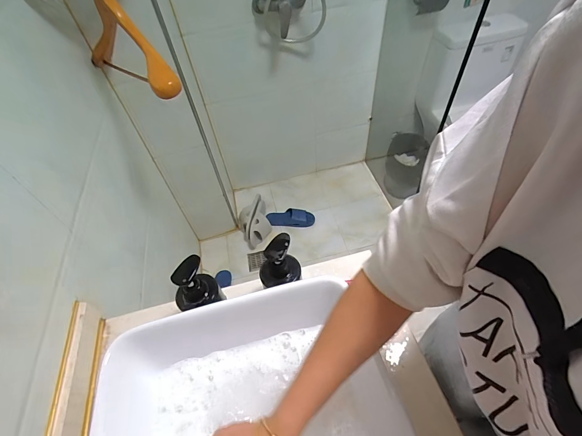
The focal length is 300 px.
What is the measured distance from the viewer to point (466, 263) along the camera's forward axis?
0.780 feet

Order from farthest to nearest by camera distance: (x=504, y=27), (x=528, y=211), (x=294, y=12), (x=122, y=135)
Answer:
(x=504, y=27) > (x=294, y=12) > (x=122, y=135) > (x=528, y=211)

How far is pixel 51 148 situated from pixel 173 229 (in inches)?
23.15

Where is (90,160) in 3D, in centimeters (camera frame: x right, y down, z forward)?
(-69.2, -19.8, 105.1)

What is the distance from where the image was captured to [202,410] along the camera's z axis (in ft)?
1.47

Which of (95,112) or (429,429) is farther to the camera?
(95,112)

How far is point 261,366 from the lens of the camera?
0.47m

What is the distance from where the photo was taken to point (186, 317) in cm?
45.8

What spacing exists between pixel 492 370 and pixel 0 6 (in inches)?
39.72

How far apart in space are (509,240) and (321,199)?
1626mm

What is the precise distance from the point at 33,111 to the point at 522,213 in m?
1.10

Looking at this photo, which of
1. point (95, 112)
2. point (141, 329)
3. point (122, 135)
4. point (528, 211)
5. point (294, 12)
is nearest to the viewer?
point (528, 211)

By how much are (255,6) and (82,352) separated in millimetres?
1250

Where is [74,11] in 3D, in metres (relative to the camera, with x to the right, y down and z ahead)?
(-0.546, -0.521, 0.766)

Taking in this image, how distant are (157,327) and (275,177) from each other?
1.54 metres

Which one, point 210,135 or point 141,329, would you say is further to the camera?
point 210,135

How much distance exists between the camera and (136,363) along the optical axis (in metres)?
0.46

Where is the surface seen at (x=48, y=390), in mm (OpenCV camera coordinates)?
(-360, 258, 453)

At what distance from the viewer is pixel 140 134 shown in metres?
1.09

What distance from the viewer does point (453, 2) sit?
4.510 ft

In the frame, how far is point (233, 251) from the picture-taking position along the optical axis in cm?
163.0

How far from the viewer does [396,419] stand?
42.3cm

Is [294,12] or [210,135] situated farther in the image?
[210,135]
